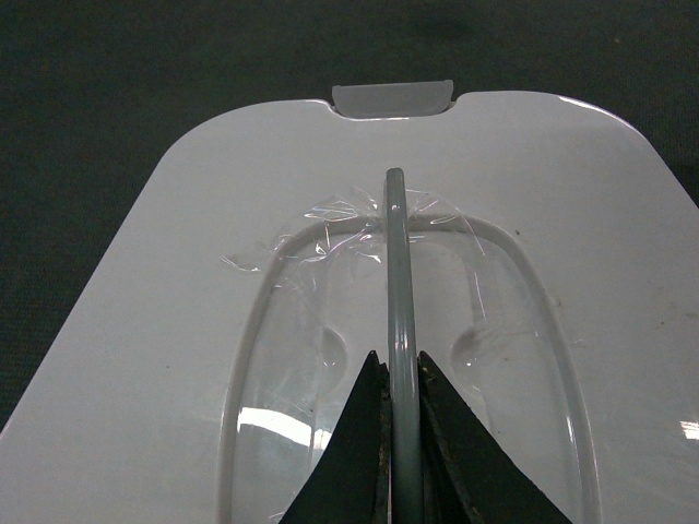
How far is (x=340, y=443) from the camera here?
0.070 meters

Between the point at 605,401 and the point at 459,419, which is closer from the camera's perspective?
the point at 459,419

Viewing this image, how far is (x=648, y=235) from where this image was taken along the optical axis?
0.157m

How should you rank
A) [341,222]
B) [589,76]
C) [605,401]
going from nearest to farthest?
[605,401] → [341,222] → [589,76]

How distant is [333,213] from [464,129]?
0.078 metres

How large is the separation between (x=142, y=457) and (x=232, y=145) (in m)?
0.137

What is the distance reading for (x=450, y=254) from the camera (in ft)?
0.516

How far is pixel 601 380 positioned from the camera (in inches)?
4.82

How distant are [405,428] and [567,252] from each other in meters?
0.106

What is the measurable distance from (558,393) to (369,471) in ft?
0.263

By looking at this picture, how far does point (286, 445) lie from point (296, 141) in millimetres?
135

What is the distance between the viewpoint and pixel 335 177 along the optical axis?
7.39 inches

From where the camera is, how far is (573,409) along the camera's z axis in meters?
0.119

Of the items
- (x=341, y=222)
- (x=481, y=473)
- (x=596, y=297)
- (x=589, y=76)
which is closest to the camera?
(x=481, y=473)

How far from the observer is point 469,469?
64 millimetres

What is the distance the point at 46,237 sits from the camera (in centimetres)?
20.6

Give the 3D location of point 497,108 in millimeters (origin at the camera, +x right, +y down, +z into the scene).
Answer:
(65, -77, 207)

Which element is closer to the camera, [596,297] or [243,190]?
[596,297]

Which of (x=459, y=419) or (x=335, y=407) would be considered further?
(x=335, y=407)

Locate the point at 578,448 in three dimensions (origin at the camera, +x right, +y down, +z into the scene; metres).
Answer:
(0.056, 0.045, 0.112)

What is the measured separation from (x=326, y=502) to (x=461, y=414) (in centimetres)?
2.7

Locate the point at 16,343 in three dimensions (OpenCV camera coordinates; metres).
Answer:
(-0.126, 0.027, 0.162)

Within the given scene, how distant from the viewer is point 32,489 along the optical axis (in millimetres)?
116
